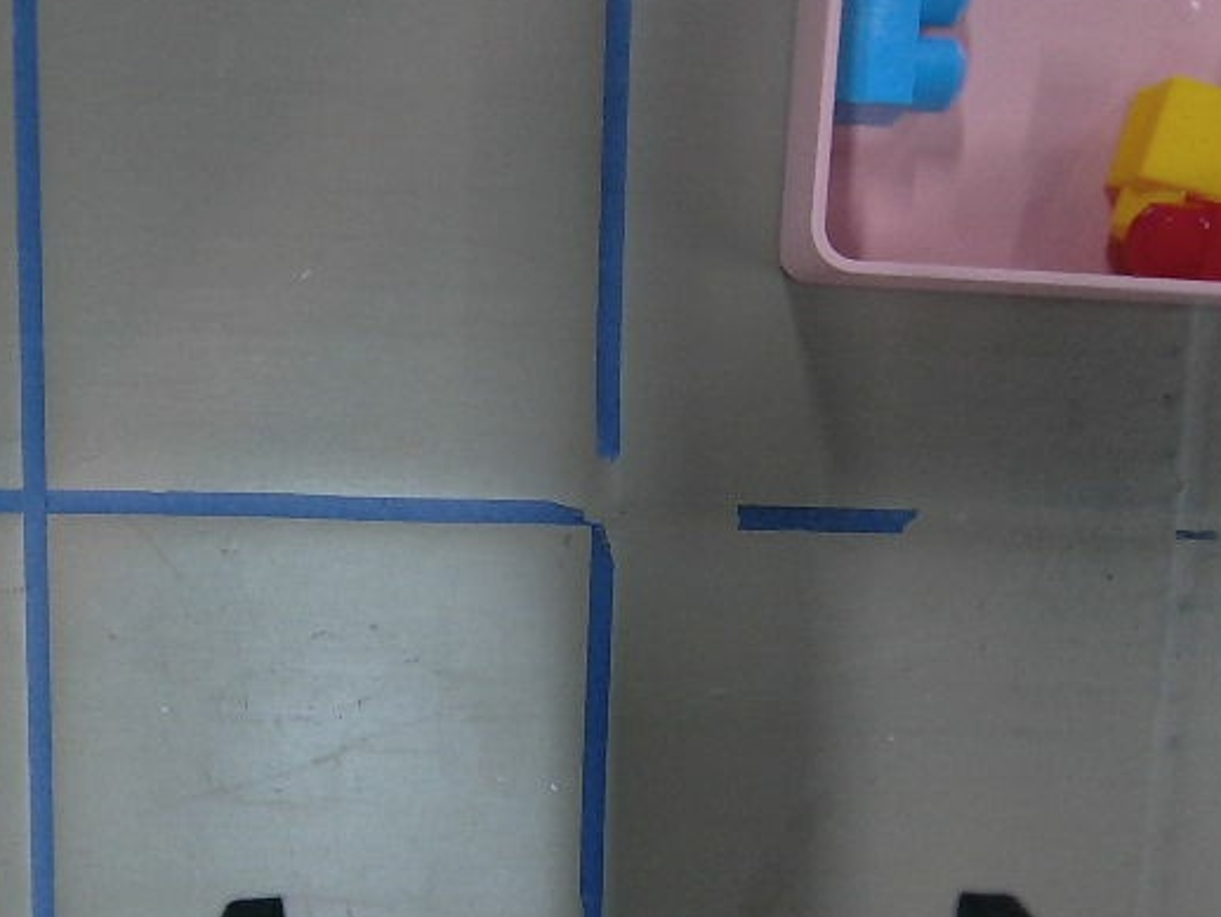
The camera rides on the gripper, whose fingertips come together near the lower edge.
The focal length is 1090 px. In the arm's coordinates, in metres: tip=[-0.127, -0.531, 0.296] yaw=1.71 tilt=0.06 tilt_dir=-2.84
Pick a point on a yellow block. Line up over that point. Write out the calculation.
Yellow block: pixel (1203, 140)
Where the gripper would land: (583, 610)
Gap right in the image ≈ 0.234 m
Gap up in the image ≈ 0.179 m
Image right, in the arm's axes = (cos(yaw), sin(yaw)) = (cos(1.71), sin(1.71)) = (-0.139, 0.990)
Image up, in the arm's axes = (-sin(yaw), cos(yaw)) = (-0.990, -0.139)
Move = gap right × image right + gap up × image up = 0.234 × (-0.139, 0.990) + 0.179 × (-0.990, -0.139) = (-0.210, 0.207) m
Target = tip + move = (-0.127, -0.531) + (-0.210, 0.207) = (-0.337, -0.324) m
Length of the move = √((-0.210)² + 0.207²) = 0.295 m
Lined up to begin with (within 0.02 m)? 0.295 ≥ 0.02, so no
